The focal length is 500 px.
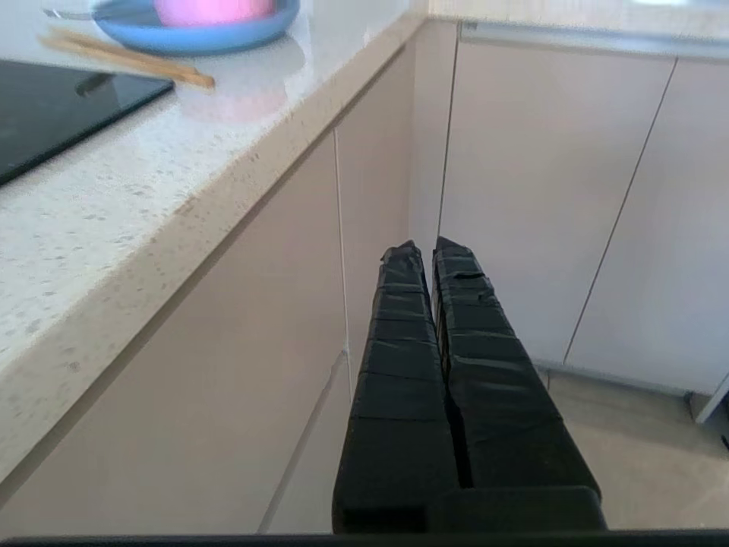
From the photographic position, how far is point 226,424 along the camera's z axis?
0.374 m

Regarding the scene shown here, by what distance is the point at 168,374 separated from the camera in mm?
288

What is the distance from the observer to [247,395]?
399 millimetres

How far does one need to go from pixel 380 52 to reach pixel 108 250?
399mm

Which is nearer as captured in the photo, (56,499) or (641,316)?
(56,499)

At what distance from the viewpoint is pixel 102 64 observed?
1.335 feet

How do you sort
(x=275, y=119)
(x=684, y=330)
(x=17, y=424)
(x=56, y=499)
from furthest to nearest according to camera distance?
(x=684, y=330) → (x=275, y=119) → (x=56, y=499) → (x=17, y=424)

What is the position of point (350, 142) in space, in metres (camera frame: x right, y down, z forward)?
(-0.016, -0.143, 0.543)

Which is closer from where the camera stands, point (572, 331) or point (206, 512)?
point (206, 512)

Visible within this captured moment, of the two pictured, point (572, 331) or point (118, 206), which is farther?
point (572, 331)

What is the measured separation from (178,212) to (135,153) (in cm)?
7.2

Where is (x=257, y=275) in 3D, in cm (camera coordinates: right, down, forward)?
(-8.1, 0.2, 37.6)

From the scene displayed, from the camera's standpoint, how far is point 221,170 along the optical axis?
0.277 meters

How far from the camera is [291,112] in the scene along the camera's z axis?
1.133 ft

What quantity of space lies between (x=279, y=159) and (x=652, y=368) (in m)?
0.967

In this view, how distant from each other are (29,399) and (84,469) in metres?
0.074

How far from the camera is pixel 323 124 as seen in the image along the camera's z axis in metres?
0.405

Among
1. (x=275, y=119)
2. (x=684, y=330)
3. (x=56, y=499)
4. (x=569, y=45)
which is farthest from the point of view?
(x=684, y=330)

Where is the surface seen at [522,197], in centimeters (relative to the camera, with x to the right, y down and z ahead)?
(27.6, -13.3, 85.8)

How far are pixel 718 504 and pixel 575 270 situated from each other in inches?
20.82

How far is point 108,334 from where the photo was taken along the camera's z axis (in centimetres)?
21.3

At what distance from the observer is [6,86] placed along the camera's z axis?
1.156 feet

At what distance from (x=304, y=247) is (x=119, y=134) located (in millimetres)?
193
